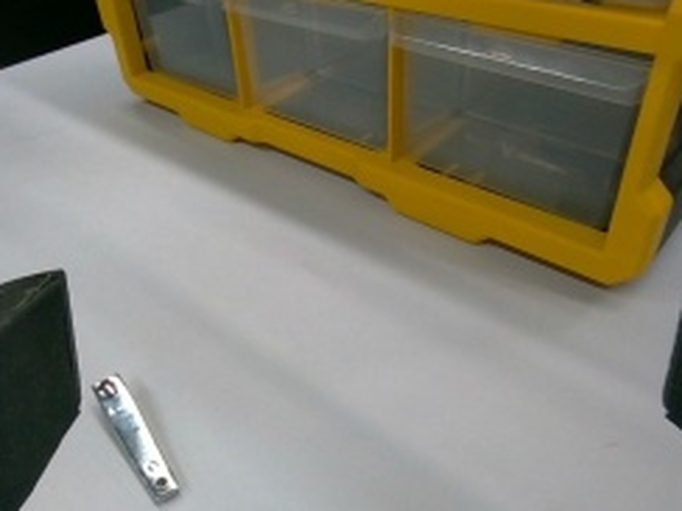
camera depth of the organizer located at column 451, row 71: 284 mm
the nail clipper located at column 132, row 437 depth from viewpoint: 223 mm
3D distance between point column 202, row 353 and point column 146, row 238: 98 mm
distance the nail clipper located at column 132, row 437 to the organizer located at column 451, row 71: 209 mm
